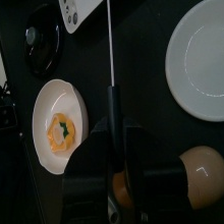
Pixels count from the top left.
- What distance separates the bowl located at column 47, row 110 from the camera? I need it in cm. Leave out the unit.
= 27.8
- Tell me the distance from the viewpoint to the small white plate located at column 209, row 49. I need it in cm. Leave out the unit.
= 16.7
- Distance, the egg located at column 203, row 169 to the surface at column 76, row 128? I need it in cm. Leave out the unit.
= 17.7
